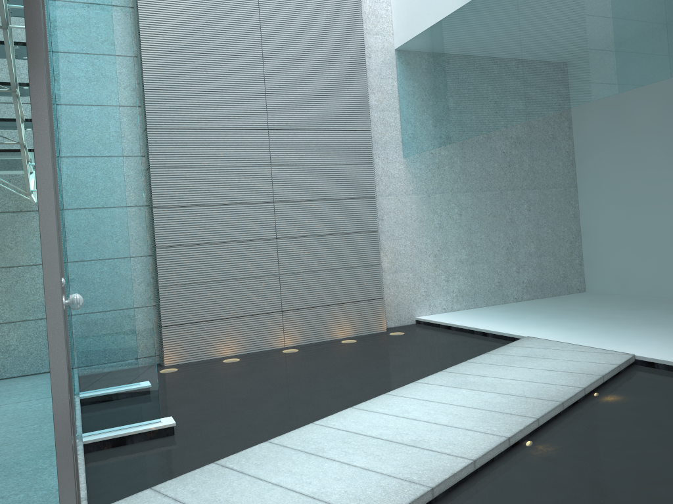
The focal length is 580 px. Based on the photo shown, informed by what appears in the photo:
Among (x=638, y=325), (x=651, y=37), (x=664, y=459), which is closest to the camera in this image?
(x=664, y=459)

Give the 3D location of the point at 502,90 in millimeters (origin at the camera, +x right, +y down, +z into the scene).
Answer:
(1252, -1065, 4394)

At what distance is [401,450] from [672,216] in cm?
466

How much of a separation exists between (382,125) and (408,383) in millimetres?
2919

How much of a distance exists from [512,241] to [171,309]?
3.65m

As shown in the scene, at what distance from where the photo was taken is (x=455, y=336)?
16.0 feet

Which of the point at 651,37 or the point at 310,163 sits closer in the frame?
the point at 651,37

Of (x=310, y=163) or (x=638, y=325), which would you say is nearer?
(x=638, y=325)

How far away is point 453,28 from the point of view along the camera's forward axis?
4.88 meters

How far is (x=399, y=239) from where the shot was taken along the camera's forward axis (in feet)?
18.6

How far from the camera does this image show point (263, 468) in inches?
85.7

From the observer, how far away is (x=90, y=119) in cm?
279

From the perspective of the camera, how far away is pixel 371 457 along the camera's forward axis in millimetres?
2204

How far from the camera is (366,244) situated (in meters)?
5.30

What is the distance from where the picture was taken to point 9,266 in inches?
168

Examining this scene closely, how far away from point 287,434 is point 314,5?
394cm

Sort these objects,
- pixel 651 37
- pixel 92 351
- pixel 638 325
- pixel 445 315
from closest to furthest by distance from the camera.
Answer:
pixel 92 351 → pixel 651 37 → pixel 638 325 → pixel 445 315

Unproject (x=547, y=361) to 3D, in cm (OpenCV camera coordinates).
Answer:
(127, 78, 350)

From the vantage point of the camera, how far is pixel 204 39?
4.76m

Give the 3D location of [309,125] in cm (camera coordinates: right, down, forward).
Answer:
(-23, -93, 512)

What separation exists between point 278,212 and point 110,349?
237 centimetres

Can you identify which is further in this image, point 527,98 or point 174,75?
point 174,75

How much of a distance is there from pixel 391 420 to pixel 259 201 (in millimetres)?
2696
